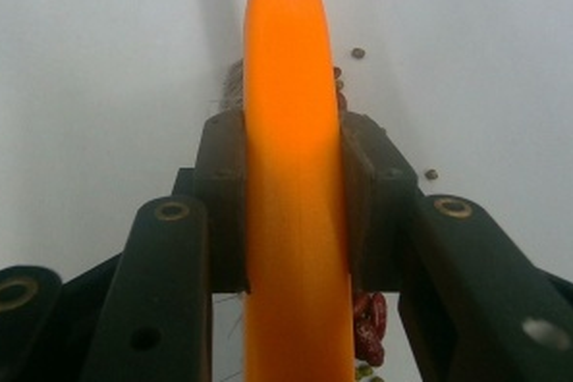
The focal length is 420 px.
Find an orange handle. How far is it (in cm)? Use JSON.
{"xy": [298, 301], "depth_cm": 8.1}
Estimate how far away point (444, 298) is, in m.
0.06
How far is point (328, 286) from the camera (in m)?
0.08
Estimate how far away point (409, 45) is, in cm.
18.0
